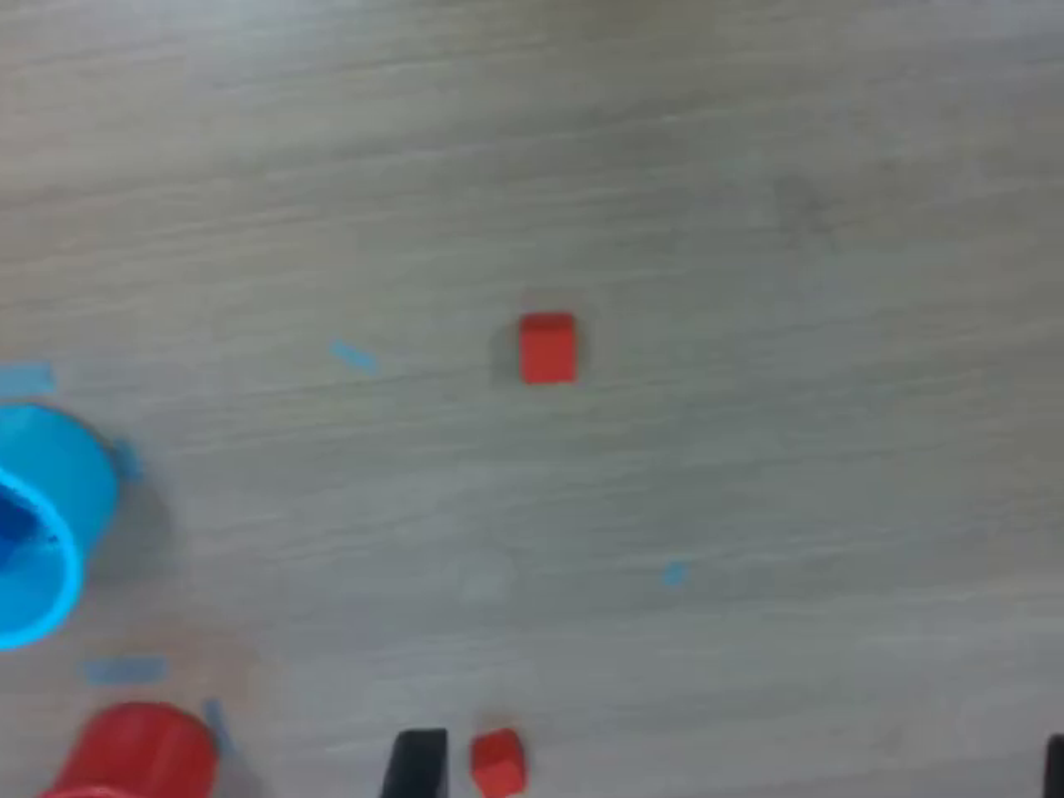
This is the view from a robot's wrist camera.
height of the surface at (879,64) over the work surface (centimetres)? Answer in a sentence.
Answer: Its height is 0.0cm.
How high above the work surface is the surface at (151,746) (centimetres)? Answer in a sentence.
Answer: It's 3.2cm up.
